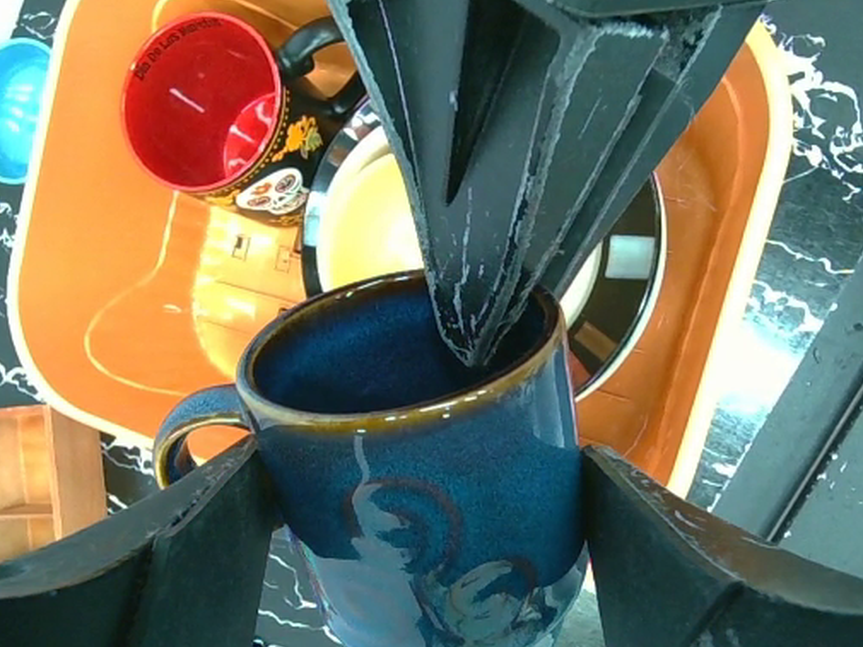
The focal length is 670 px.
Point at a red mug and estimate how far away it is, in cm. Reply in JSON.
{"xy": [224, 125], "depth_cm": 46.1}
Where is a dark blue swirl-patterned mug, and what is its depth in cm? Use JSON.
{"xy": [426, 473], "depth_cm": 10.4}
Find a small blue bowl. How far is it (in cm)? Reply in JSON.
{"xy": [7, 86], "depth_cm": 56.1}
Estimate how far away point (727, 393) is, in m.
0.43
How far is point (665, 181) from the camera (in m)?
0.41
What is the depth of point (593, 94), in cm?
9.8
